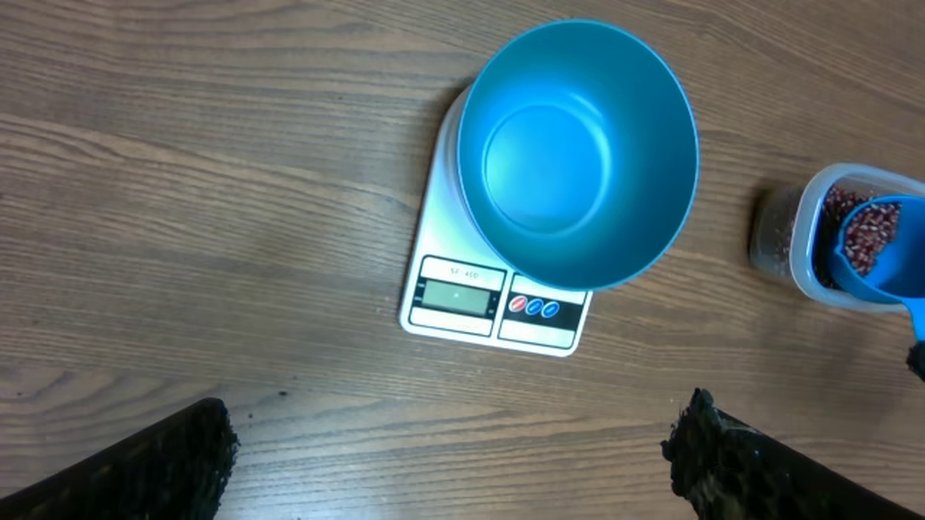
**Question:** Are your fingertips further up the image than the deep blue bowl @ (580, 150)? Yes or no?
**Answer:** no

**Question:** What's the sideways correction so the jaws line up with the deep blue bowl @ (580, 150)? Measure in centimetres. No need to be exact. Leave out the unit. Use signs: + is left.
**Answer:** -9

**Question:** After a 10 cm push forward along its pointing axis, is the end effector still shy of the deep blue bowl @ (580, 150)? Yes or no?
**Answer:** yes

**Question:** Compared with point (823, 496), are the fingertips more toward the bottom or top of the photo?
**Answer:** top

